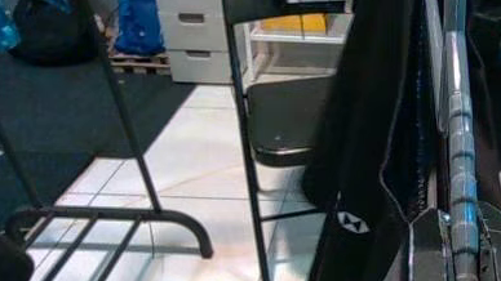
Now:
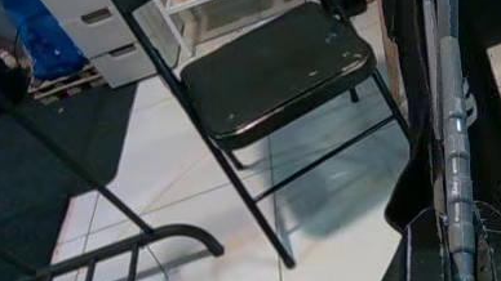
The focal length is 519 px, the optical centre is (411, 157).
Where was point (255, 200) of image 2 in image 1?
[262, 219]
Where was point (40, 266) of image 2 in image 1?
[46, 203]
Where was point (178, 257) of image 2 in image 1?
[170, 245]
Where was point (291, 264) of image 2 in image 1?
out of view
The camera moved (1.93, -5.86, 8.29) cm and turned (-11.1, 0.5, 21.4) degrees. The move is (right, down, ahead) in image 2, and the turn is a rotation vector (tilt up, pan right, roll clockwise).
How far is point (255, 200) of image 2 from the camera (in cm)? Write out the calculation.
Match in image 1: (262, 219)
Lens distortion: small
Corrected for the turn = (262, 219) rotated by (11.1, -0.5, -21.4) degrees = (273, 171)
Disparity in y = 171 - 200 = -29 px
Pixels from centre = 171 - 157 = 14 px
Depth = (focal length * move down - pixels from centre * move ahead) / disparity = (519 * (-5.86) - 14 * 8.29) / (-29) = (-3041.34 - 116.06) / (-29) = -3157.4 / (-29) = 108.9 cm
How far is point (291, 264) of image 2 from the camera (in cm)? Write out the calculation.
Match in image 1: out of view, so can't triangulate
Depth by eye ≈ 112.7 cm
